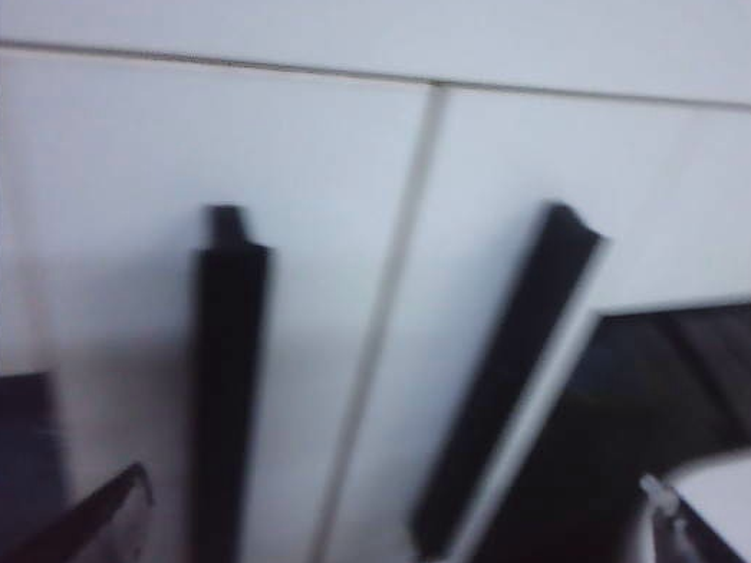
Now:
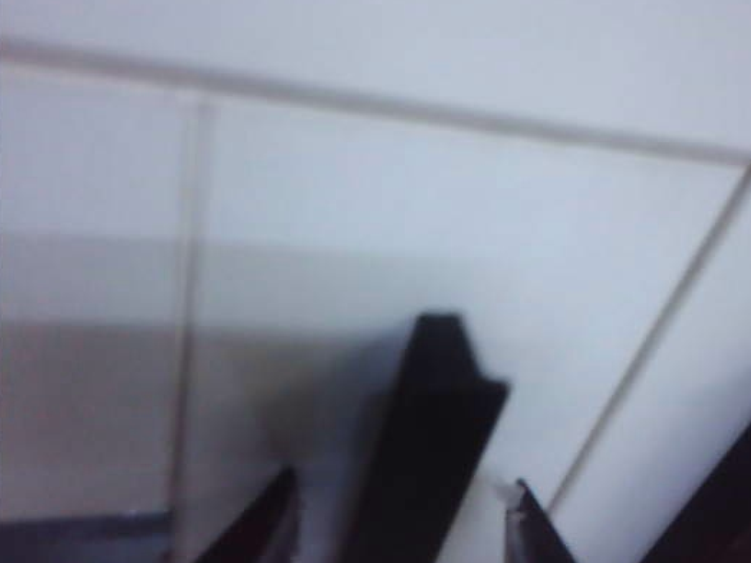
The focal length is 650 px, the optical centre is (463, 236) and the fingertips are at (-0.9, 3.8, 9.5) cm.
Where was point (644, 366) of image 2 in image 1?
[409, 240]
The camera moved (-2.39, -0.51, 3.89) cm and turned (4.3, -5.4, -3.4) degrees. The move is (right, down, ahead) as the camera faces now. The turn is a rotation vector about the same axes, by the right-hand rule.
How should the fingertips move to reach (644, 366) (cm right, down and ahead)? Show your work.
In image 1: (409, 240)
Lens distortion: small
With the camera's turn undone = (409, 240) rotated by (-4.3, 5.4, 3.4) degrees = (469, 287)
Parallax in x = 469 - 644 = -175 px
Pixels from centre = 469 - 463 = 6 px
Depth = (focal length * move right - pixels from centre * move ahead) / parallax = (650 * (-2.39) - 6 * 3.89) / (-175) = (-1553.5 - 23.34) / (-175) = -1576.84 / (-175) = 9.0 cm
Right of the camera = (x - centre x) * depth / focal length = (644 - 463) * 9.0 / 650 = 2.5 cm
Down from the camera = (y - centre y) * depth / focal length = (366 - 236) * 9.0 / 650 = 1.8 cm
Offset = (right, down, depth) - fingertips = (2.5, 1.8, 9.0) - (-0.9, 3.8, 9.5) = (3.4, -2.0, -0.5) cm
Between the fingers? no
